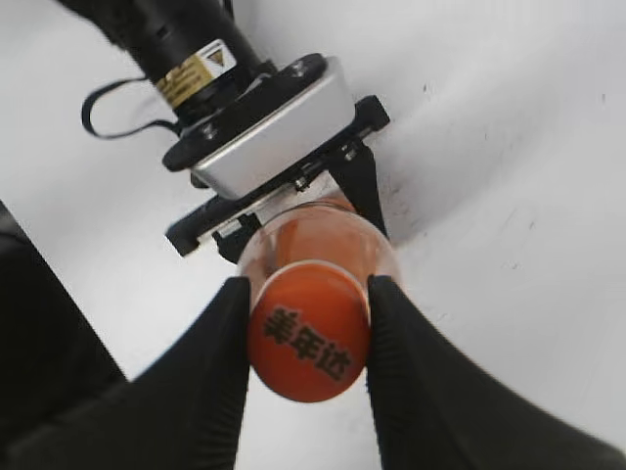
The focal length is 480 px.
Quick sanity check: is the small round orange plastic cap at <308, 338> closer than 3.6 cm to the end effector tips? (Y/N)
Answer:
Y
